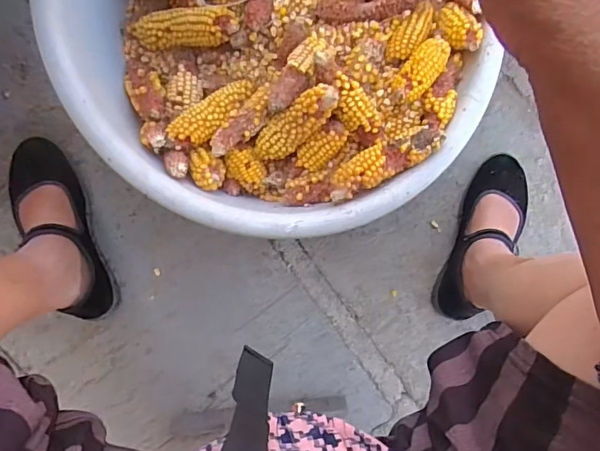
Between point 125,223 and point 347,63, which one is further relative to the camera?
point 125,223

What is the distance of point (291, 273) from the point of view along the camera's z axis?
0.667 meters

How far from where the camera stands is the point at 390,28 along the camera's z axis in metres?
0.537

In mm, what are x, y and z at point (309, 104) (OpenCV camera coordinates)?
(10, -124, 488)

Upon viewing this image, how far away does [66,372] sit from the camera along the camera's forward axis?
652 mm

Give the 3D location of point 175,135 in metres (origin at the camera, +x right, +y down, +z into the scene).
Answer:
(-0.133, -0.096, 0.513)

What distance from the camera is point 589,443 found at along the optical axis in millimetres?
245

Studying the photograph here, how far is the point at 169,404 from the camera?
657 mm

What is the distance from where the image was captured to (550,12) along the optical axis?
0.483 ft

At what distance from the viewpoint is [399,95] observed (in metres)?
0.514

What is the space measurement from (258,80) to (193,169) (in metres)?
0.135

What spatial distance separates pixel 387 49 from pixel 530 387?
394mm

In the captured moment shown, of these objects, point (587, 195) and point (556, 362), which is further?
point (556, 362)

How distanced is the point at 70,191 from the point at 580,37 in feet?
2.048

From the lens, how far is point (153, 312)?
2.173 feet

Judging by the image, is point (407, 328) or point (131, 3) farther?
point (407, 328)

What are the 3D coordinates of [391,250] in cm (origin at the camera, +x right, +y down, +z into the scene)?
(13.5, 3.7, 68.0)

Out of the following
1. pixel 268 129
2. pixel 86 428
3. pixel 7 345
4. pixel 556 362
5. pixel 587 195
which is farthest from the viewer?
pixel 7 345

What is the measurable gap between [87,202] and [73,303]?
14.4 centimetres

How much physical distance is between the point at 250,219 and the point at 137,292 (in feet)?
0.845

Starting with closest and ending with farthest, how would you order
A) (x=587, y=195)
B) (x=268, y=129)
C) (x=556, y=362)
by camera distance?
(x=587, y=195) → (x=556, y=362) → (x=268, y=129)

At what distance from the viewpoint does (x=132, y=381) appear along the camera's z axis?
0.657 m

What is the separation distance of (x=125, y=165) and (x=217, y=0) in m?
0.218
